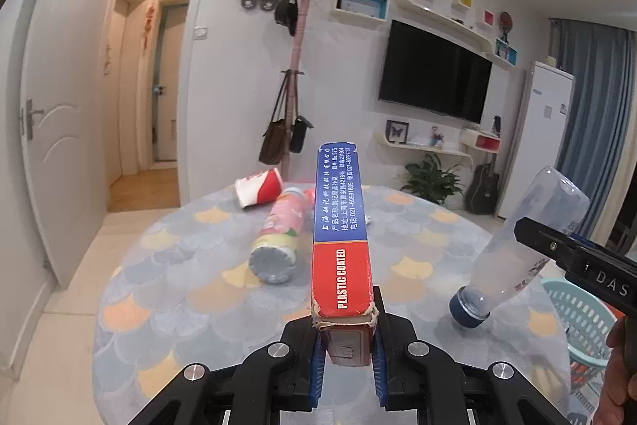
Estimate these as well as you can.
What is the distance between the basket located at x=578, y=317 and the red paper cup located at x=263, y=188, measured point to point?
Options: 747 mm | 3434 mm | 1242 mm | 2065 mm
747 mm
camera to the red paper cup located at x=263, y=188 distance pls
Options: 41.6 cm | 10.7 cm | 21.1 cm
41.6 cm
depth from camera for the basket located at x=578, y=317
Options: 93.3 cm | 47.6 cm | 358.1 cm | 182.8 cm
47.6 cm
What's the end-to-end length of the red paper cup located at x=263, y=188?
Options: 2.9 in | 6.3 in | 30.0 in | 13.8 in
2.9 in
